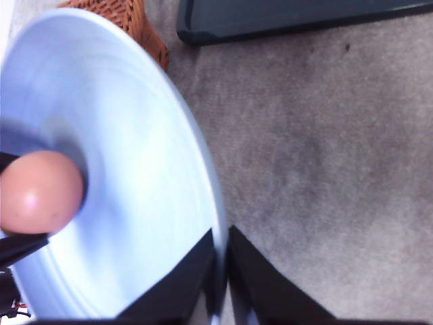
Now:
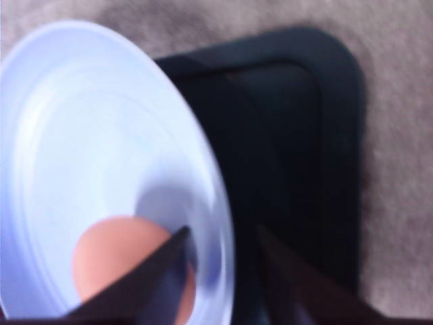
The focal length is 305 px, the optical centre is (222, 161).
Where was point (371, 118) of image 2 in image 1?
out of view
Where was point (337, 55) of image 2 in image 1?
out of view
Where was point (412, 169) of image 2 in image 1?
out of view
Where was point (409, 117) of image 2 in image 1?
out of view
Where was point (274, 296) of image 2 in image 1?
on the gripper
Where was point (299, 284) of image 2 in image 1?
on the gripper
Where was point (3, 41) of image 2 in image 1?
out of view
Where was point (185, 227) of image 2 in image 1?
on the gripper
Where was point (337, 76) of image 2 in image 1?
out of view
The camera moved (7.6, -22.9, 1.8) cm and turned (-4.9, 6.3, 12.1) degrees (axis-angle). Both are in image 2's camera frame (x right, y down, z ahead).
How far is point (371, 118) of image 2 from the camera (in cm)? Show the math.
Match in image 1: out of view, so can't triangulate
Depth by eye: about 10.1 cm
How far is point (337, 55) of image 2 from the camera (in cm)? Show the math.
Match in image 1: out of view, so can't triangulate
Depth by eye: about 9.7 cm
